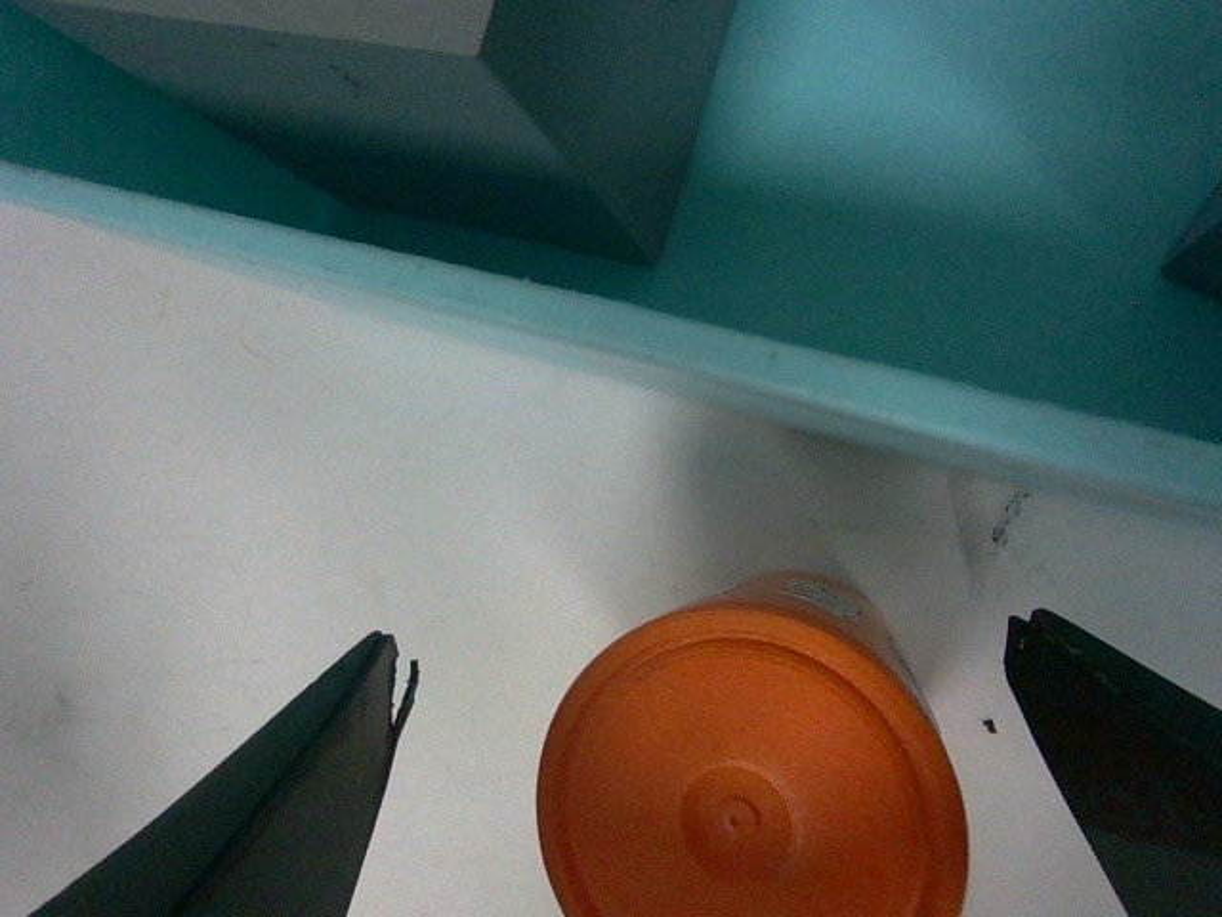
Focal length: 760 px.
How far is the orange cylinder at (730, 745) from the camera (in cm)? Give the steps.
Physical size ~ 4.3 cm
Endpoints: (545, 745), (942, 745)
Size in pixels = 942 - 545 = 397 px
Distance = focal length * physical size / size in pixels = 760 * 4.3 / 397 = 8.2 cm
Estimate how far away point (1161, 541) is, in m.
0.139
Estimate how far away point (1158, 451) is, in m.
0.054
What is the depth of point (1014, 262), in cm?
14.8
